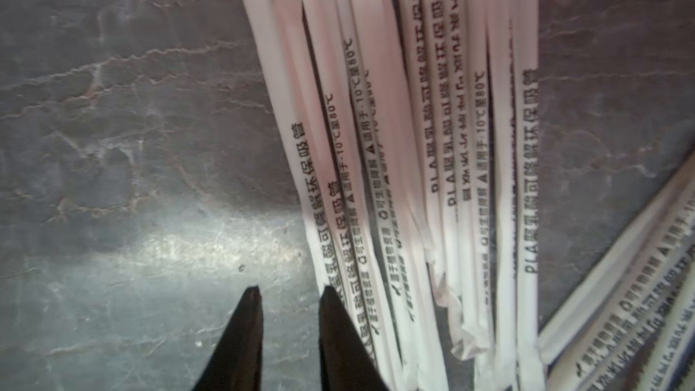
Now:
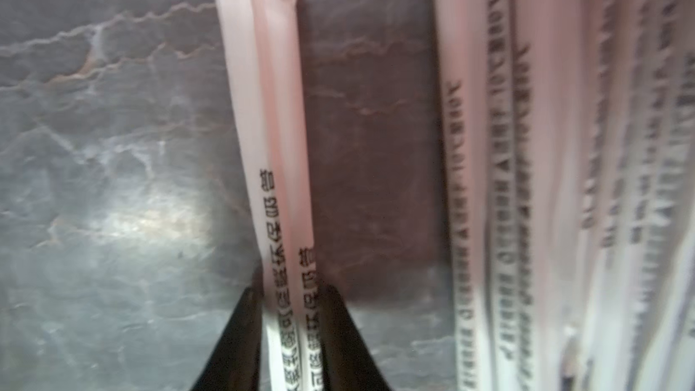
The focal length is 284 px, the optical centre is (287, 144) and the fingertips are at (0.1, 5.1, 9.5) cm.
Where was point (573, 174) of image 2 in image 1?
[418, 153]
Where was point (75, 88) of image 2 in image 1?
[81, 105]
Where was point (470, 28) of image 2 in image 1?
[335, 61]
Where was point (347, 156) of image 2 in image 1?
[270, 147]
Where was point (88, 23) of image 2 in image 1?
[91, 63]
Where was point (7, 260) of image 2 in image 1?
[25, 233]
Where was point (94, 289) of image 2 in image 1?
[89, 254]
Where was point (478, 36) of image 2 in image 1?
[340, 66]
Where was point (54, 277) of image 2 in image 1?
[59, 245]
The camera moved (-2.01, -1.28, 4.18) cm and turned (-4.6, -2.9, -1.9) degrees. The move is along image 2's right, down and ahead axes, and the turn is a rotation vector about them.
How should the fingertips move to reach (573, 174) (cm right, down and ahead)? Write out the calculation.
In image 1: (418, 153)
Lens distortion: small
With the camera's turn undone = (418, 153) rotated by (4.6, 2.9, 1.9) degrees = (436, 135)
Shift in x = 436 - 573 = -137 px
Pixels from centre = 436 - 287 = 149 px
Depth = (focal length * move right - pixels from centre * move ahead) / shift = (284 * (-2.01) - 149 * 4.18) / (-137) = (-570.84 - 622.82) / (-137) = -1193.66 / (-137) = 8.7 cm
Right of the camera = (x - centre x) * depth / focal length = (573 - 287) * 8.7 / 284 = 8.8 cm
Down from the camera = (y - centre y) * depth / focal length = (174 - 144) * 8.7 / 284 = 0.9 cm
From the fingertips = (right, down, depth) - fingertips = (8.8, 0.9, 8.7) - (0.1, 5.1, 9.5) = (8.7, -4.2, -0.8) cm
Would closing now pinch that exact spot? no
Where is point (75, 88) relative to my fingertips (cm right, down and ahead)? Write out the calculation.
In image 1: (81, 105)
Lens distortion: small
With the camera's turn undone = (81, 105) rotated by (4.6, 2.9, 1.9) degrees = (101, 77)
Shift in x = 101 - 75 = 26 px
Pixels from centre = 101 - 287 = -186 px
Depth = (focal length * move right - pixels from centre * move ahead) / shift = (284 * (-2.01) - (-186) * 4.18) / 26 = (-570.84 - (-777.48)) / 26 = 206.64 / 26 = 7.9 cm
Right of the camera = (x - centre x) * depth / focal length = (75 - 287) * 7.9 / 284 = -5.9 cm
Down from the camera = (y - centre y) * depth / focal length = (88 - 144) * 7.9 / 284 = -1.6 cm
From the fingertips = (right, down, depth) - fingertips = (-5.9, -1.6, 7.9) - (0.1, 5.1, 9.5) = (-6.0, -6.7, -1.6) cm
Would closing now pinch that exact spot? no
